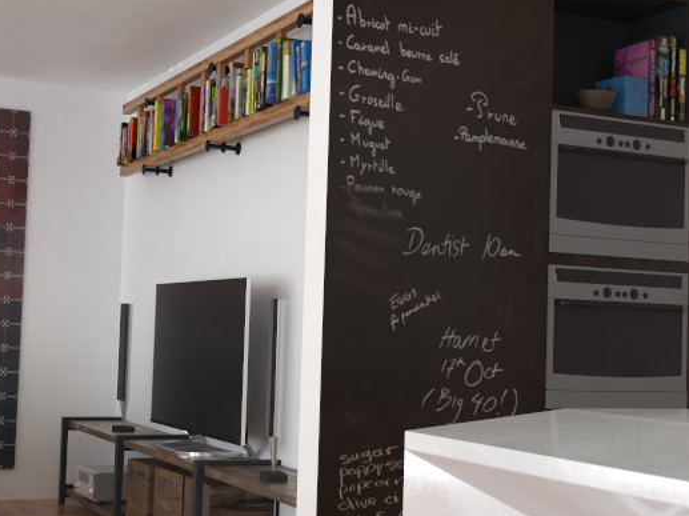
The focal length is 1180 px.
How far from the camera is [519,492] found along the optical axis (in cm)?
192

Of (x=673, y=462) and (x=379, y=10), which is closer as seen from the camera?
(x=673, y=462)

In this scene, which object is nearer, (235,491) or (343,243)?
(343,243)

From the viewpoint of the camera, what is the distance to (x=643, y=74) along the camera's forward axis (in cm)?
414

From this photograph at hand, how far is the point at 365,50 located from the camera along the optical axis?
3570 millimetres

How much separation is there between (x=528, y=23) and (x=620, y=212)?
2.30 ft

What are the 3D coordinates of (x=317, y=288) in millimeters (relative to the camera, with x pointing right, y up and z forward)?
(-80, -91, 3516)

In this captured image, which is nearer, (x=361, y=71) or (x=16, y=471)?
(x=361, y=71)

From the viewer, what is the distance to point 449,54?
12.2 ft

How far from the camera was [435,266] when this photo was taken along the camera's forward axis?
365 cm

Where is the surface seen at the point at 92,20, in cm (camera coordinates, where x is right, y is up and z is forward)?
(-121, 114, 564)

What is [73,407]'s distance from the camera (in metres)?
7.12

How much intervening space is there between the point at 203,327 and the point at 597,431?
3417 mm

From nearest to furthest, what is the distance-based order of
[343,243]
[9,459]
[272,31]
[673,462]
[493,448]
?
[673,462], [493,448], [343,243], [272,31], [9,459]

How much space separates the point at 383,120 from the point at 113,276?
159 inches

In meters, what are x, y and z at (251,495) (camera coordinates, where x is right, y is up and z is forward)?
(-0.40, -1.00, 4.98)

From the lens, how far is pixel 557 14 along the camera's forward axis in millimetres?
4306

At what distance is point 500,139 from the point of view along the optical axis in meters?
3.78

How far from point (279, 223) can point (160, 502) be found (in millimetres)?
1422

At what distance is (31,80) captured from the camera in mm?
7062

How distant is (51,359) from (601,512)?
5.75 m

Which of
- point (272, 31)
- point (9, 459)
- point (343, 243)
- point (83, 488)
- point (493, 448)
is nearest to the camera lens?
point (493, 448)

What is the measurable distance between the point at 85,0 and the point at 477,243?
98.2 inches
